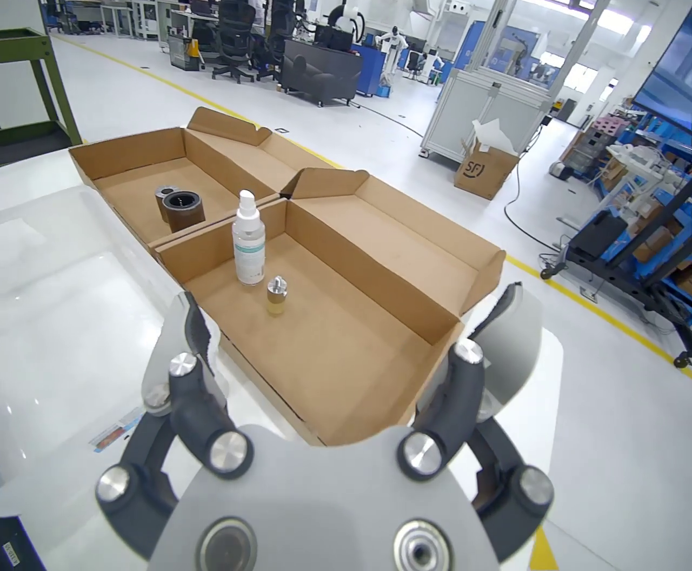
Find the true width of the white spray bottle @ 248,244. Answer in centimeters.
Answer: 3.8
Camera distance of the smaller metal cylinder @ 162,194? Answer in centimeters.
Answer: 39.8
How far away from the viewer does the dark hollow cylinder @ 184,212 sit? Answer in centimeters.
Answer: 35.7
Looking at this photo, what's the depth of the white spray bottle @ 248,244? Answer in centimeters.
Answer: 31.7
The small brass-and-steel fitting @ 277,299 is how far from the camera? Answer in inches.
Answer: 13.0
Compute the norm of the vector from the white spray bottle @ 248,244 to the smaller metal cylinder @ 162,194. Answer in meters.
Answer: 0.205
